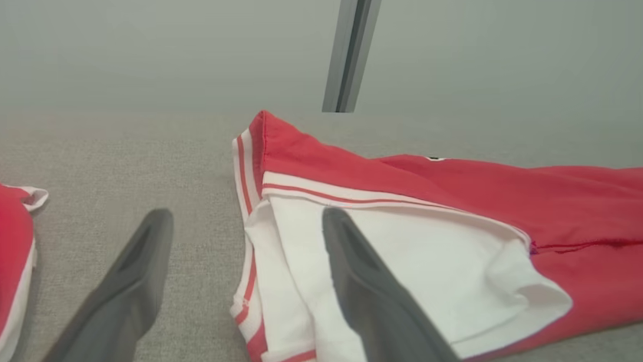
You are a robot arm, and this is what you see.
Query: i need the depth for the spot at (117, 197)
(in mm)
Result: 234
Query: Determine whether the spot at (126, 167) is positioned farther from the camera than the spot at (635, 331). Write 1 for yes and 0 for no.
Result: 1
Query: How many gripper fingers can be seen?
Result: Two gripper fingers.
Query: Say the depth of the spot at (384, 221). (in mm)
Result: 227
Query: How far does the jersey located at (530, 206) lie from the point of view of this shot in mm?
Result: 279
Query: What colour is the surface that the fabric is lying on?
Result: The surface is grey.
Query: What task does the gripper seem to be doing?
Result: It seems to be handling or folding clothing on a flat surface.
